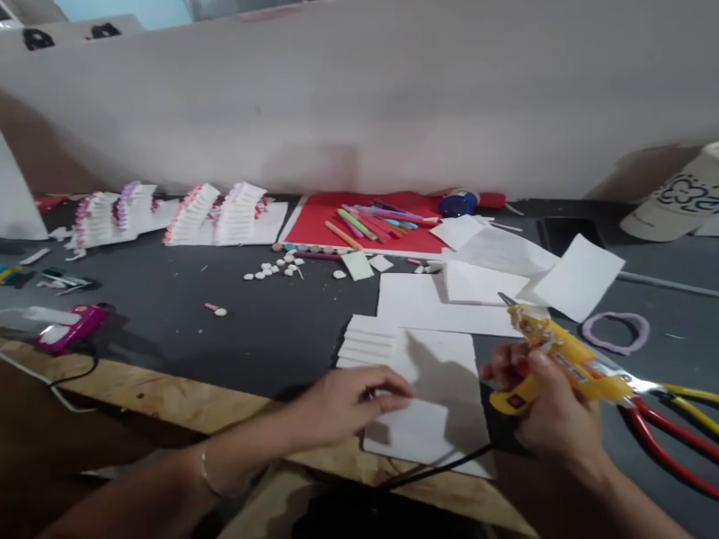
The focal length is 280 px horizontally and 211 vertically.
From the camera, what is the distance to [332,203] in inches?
24.94

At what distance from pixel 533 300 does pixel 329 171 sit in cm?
47.1

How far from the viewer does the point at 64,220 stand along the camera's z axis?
0.699m

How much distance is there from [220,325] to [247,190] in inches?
15.08

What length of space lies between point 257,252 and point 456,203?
1.310 feet

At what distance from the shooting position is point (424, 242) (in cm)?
54.3

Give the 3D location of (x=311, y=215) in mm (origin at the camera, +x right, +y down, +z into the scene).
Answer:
(-108, -160, 608)

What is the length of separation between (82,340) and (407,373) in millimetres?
500

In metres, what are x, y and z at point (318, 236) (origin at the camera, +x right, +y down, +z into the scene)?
(-0.084, -0.089, 0.555)

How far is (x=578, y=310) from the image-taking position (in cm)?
43.9

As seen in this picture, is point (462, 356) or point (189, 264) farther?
point (189, 264)

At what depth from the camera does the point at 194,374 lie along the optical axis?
1.242ft

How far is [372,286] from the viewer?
1.573 feet

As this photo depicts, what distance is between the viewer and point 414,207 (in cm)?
60.7

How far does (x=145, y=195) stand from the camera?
2.071 feet

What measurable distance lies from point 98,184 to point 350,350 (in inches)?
35.16

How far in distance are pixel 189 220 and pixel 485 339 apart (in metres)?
0.641

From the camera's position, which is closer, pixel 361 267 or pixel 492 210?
pixel 361 267

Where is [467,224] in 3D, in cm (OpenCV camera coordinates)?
(19.6, -11.3, 56.1)

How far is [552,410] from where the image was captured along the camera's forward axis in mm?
256

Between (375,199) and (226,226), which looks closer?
(226,226)
